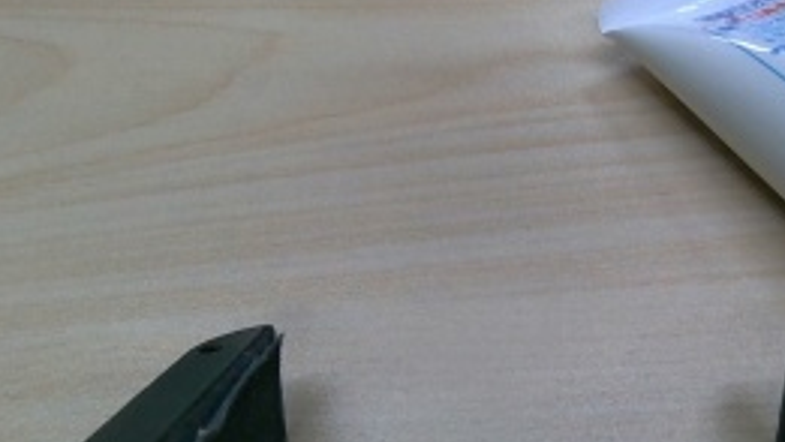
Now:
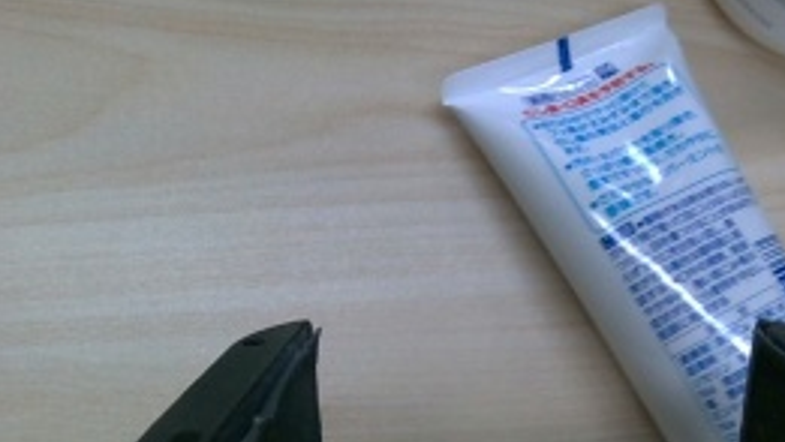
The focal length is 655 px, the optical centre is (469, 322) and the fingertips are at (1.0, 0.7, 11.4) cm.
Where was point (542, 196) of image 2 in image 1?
[741, 94]
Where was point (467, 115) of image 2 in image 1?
[631, 37]
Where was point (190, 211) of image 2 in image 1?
[319, 169]
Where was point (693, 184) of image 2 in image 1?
out of view
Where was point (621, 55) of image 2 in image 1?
out of view
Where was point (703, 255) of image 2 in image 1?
out of view
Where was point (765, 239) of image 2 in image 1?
out of view
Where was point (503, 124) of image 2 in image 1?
[677, 35]
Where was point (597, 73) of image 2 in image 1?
out of view
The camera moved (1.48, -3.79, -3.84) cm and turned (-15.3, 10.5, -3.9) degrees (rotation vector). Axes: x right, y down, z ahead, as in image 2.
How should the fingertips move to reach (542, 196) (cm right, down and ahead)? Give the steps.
Same point in image 1: (741, 94)
Lens distortion: small
Without the rotation = (741, 94) rotated by (15.3, -10.5, 3.9) degrees = (656, -87)
Parallax in y = -87 − 196 = -283 px
Pixels from centre = -87 − 322 = -409 px
Depth = (focal length × move down − pixels from centre × move ahead) ÷ parallax = (655 × (-3.79) − (-409) × (-3.84)) ÷ (-283) = (-2482.45 − 1570.56) ÷ (-283) = -4053.01 ÷ (-283) = 14.3 cm
Right of the camera = (x − centre x) × depth ÷ focal length = (542 − 469) × 14.3 ÷ 655 = 1.6 cm
Down from the camera = (y − centre y) × depth ÷ focal length = (196 − 322) × 14.3 ÷ 655 = -2.8 cm
From the fingertips = (right, down, depth) − fingertips = (1.6, -2.8, 14.3) − (1.0, 0.7, 11.4) = (0.6, -3.5, 2.9) cm
If I closed now, would that point be between the fingertips? no
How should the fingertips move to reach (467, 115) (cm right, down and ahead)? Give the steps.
Same point in image 1: (631, 37)
Lens distortion: small
Without the rotation = (631, 37) rotated by (15.3, -10.5, 3.9) degrees = (552, -180)
Parallax in y = -180 − 115 = -295 px
Pixels from centre = -180 − 322 = -502 px
Depth = (focal length × move down − pixels from centre × move ahead) ÷ parallax = (655 × (-3.79) − (-502) × (-3.84)) ÷ (-295) = (-2482.45 − 1927.68) ÷ (-295) = -4410.13 ÷ (-295) = 14.9 cm
Right of the camera = (x − centre x) × depth ÷ focal length = (467 − 469) × 14.9 ÷ 655 = 0.0 cm
Down from the camera = (y − centre y) × depth ÷ focal length = (115 − 322) × 14.9 ÷ 655 = -4.7 cm
From the fingertips = (right, down, depth) − fingertips = (0.0, -4.7, 14.9) − (1.0, 0.7, 11.4) = (-1.0, -5.4, 3.5) cm
If I closed now, would that point be between the fingertips? no
